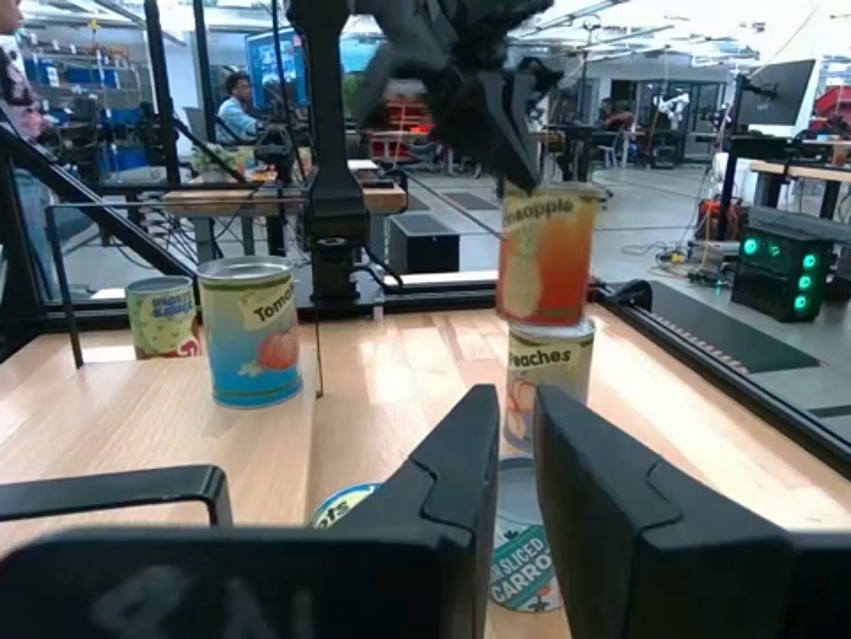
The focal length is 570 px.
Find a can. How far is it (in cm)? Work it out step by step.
Pixel: (245, 283)
Endpoints: (206, 336), (296, 327)
Apparent size = √((296 - 206)² + (336 - 327)²) = 90 px
Real size ≈ 6.3 cm
Depth = focal length × real size / apparent size = 570 × 6.3 / 90 = 39.9 cm
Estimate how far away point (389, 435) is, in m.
0.48
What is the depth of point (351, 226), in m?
0.72
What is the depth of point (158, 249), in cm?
70.4
